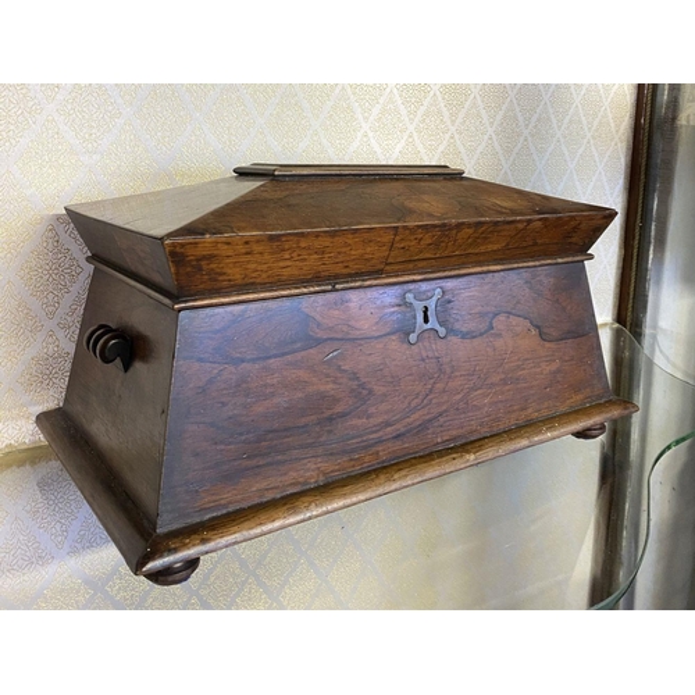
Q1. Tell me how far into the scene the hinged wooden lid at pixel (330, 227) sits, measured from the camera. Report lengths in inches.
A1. 24.0 in

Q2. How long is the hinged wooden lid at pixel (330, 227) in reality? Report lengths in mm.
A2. 330 mm

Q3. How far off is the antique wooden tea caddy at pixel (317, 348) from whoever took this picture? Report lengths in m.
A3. 0.635 m

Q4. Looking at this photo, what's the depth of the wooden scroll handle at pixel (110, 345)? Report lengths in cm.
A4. 62.5 cm

